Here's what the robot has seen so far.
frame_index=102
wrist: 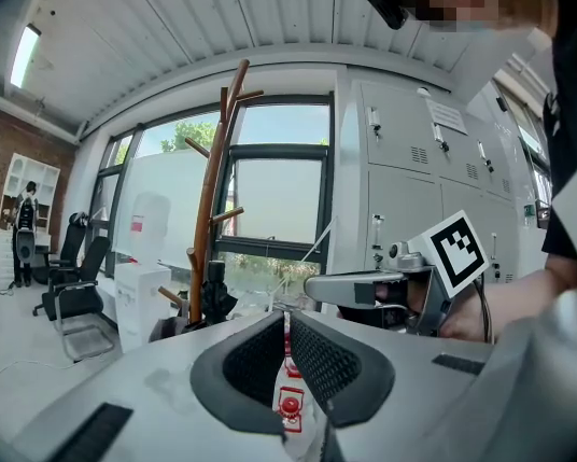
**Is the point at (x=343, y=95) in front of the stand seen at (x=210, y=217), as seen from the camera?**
no

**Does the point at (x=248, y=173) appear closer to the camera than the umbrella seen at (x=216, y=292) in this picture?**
no

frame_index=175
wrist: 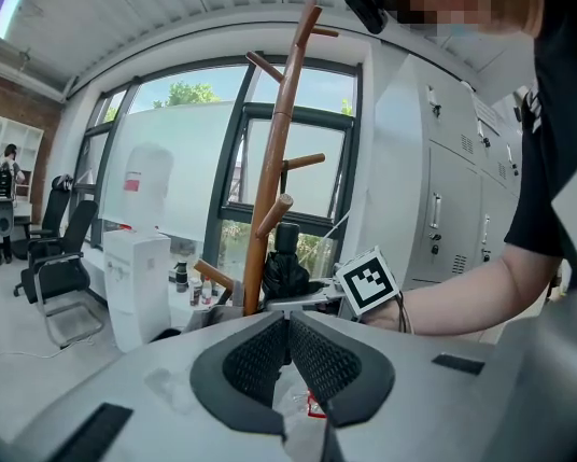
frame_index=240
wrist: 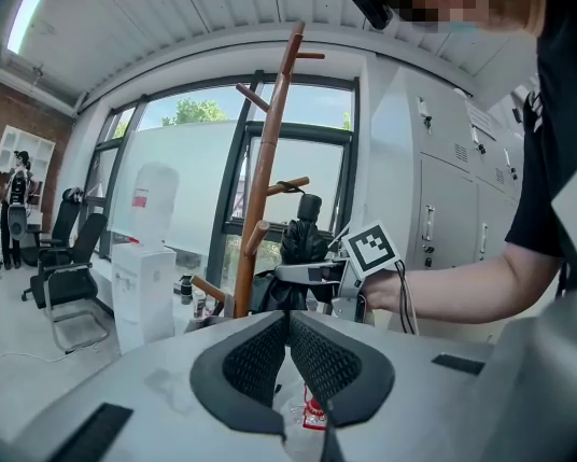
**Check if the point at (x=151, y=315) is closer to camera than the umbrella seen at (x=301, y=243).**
no

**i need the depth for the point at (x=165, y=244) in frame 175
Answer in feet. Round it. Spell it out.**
three feet

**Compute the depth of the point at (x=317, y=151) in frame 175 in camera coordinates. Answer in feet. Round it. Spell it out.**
four feet

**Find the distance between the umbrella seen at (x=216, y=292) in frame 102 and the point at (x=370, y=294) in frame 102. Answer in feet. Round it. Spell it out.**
one foot

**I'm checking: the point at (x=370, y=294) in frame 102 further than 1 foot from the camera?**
no

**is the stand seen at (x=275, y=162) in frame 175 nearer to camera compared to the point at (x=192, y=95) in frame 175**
yes

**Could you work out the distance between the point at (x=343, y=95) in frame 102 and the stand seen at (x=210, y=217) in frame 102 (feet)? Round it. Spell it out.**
four feet

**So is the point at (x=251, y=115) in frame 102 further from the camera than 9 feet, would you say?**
no

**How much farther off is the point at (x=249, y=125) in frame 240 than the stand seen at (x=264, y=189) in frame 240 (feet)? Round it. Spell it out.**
three feet

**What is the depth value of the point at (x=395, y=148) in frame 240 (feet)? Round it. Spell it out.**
two feet

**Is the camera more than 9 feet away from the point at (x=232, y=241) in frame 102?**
no

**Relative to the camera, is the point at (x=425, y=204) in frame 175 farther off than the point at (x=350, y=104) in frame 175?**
no

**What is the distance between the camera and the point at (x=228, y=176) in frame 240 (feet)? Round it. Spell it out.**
four feet

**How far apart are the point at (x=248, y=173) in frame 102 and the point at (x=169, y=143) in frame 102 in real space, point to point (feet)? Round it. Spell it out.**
four feet

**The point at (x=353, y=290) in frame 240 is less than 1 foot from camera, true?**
yes

